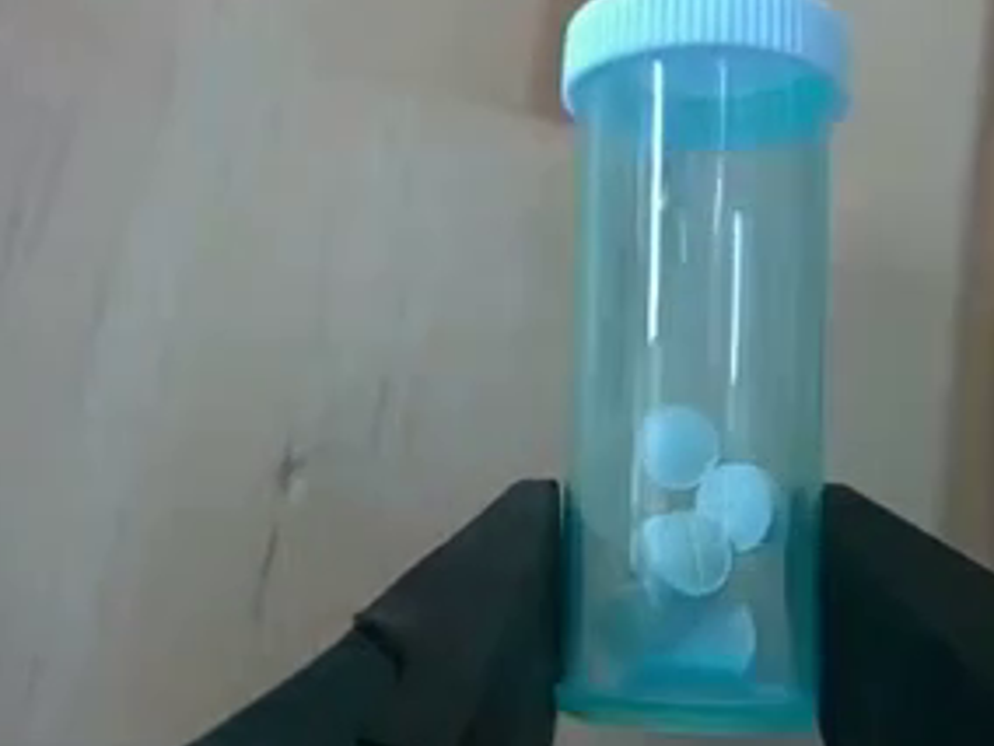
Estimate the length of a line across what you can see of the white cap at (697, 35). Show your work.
Actual size: about 2.4 cm
Edge pixels: (565, 46), (844, 24)
Apparent size = sqrt((844 - 565)^2 + (46 - 24)^2) = 280 px
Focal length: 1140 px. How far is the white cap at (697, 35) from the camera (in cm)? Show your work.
Distance from the camera = focal length * actual size / apparent size = 1140 * 2.4 / 280 = 9.8 cm
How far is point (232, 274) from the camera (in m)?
0.120
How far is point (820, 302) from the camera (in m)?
0.102
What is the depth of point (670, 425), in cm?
9.5
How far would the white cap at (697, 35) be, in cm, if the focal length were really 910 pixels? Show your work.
Distance from the camera = focal length * actual size / apparent size = 910 * 2.4 / 280 = 7.8 cm
